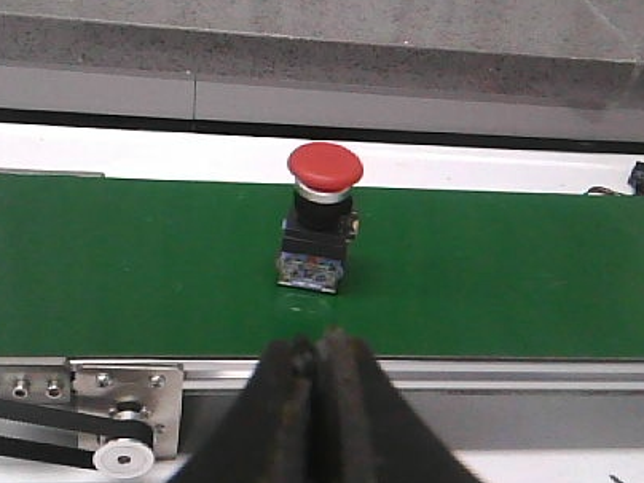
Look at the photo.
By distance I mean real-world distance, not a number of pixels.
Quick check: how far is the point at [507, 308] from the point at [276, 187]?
Roughly 163 millimeters.
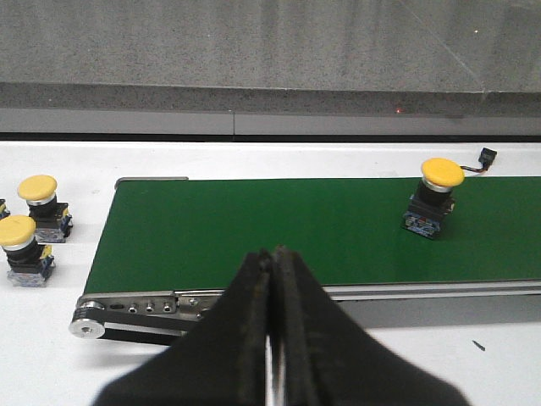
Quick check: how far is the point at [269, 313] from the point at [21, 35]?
Roughly 766 millimeters.
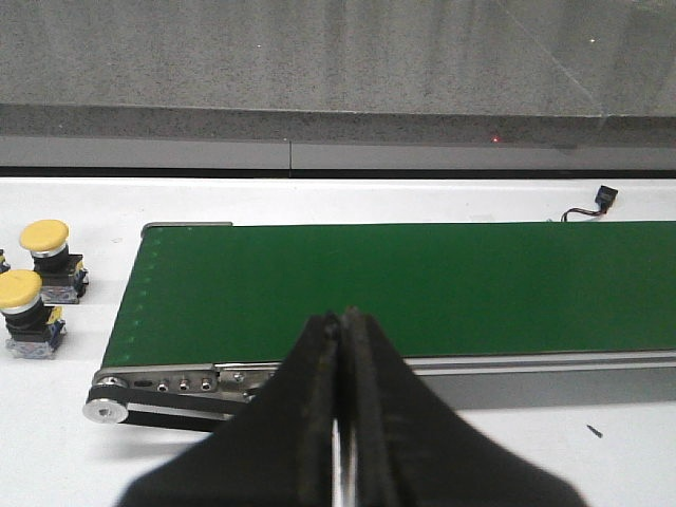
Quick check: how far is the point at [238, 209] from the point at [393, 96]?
Roughly 231 millimeters.
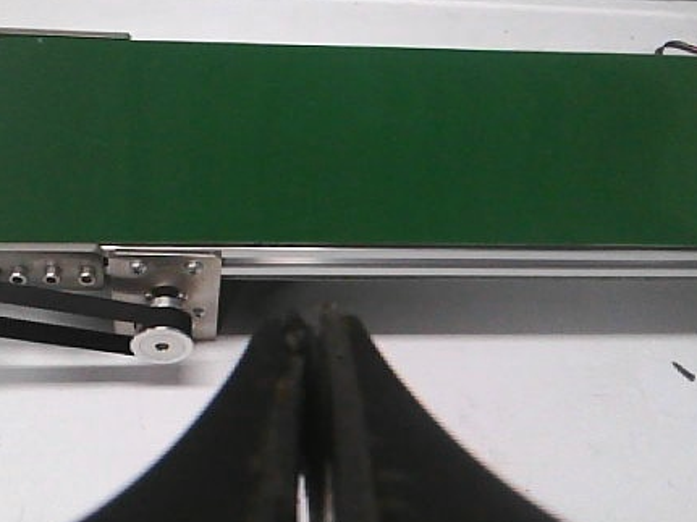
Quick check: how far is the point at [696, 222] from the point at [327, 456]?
Roughly 351 millimeters.
